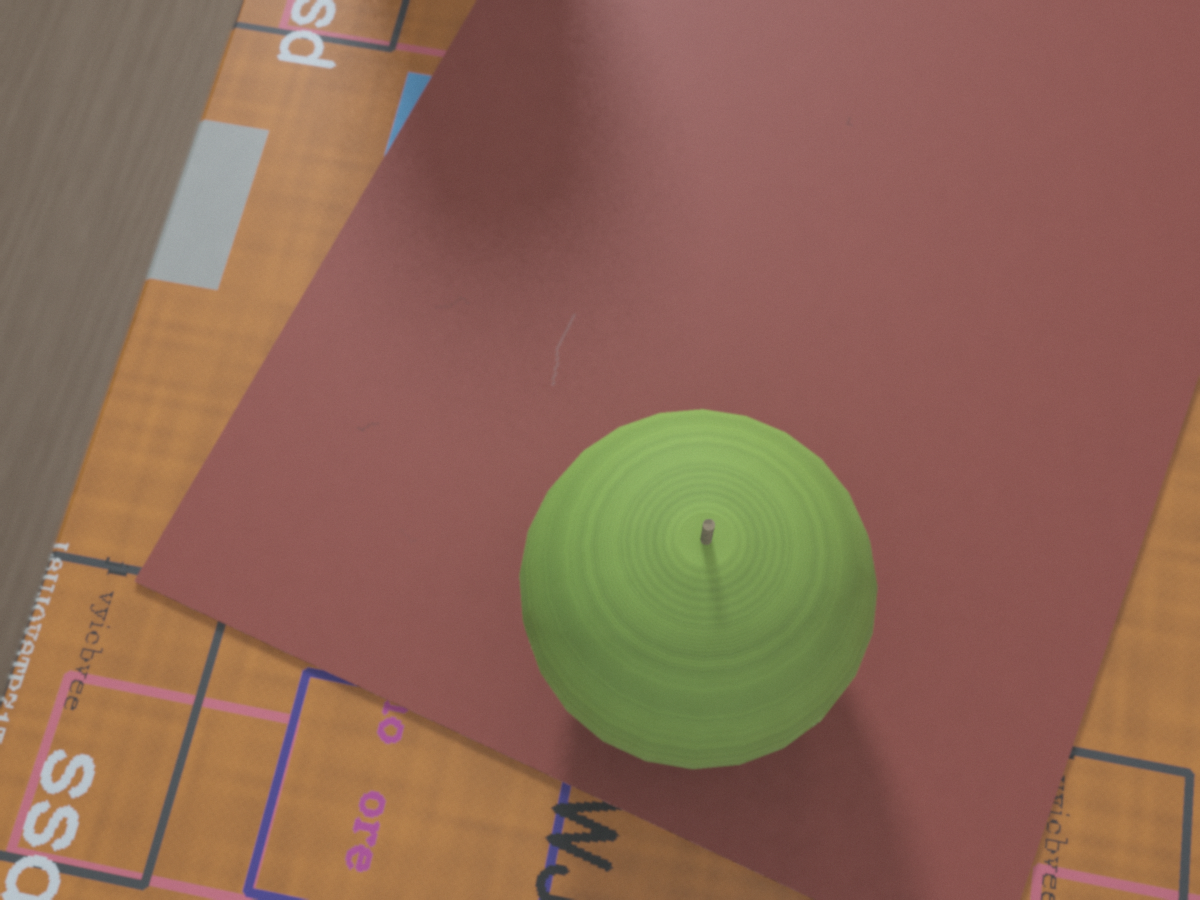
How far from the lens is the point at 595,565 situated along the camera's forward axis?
0.990 feet

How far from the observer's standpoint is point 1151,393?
39.0 cm

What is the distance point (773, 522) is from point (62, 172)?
1.38 metres

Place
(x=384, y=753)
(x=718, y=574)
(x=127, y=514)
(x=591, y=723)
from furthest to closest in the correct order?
1. (x=127, y=514)
2. (x=384, y=753)
3. (x=591, y=723)
4. (x=718, y=574)

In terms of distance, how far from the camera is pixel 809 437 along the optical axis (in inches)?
15.21

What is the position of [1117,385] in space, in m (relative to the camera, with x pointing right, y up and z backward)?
(0.141, 0.018, -0.391)

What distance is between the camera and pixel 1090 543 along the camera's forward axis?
0.38 metres

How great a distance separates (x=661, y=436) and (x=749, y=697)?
0.196 ft

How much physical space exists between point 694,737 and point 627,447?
0.211ft

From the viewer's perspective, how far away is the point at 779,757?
1.170 ft

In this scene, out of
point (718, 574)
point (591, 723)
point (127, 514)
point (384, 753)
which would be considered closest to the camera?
point (718, 574)

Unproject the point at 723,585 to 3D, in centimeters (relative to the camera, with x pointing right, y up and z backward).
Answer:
(2.5, -2.8, -29.5)

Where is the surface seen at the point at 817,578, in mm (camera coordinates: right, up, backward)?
(46, -27, -301)

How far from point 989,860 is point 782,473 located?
0.12 meters

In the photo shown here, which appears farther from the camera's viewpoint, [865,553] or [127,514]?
[127,514]

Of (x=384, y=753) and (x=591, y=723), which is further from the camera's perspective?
(x=384, y=753)

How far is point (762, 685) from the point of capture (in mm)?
298

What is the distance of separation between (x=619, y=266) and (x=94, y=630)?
17.2 cm

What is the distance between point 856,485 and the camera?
38.1 centimetres

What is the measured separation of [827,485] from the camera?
0.32m

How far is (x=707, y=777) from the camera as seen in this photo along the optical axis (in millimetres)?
355

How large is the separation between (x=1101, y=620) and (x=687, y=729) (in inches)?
5.08
